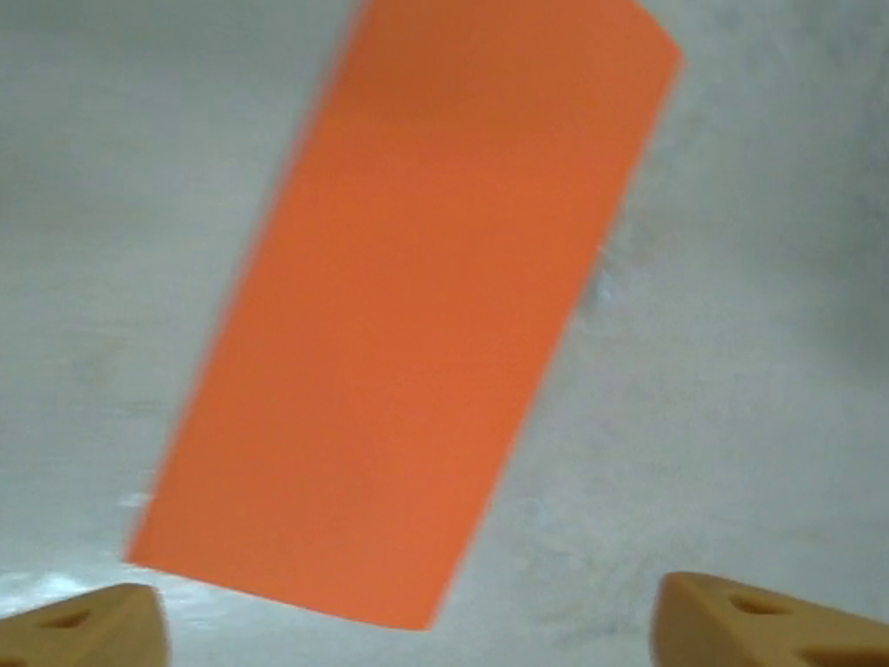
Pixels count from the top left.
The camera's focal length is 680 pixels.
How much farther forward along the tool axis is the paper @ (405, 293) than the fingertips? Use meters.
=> 0.11 m.
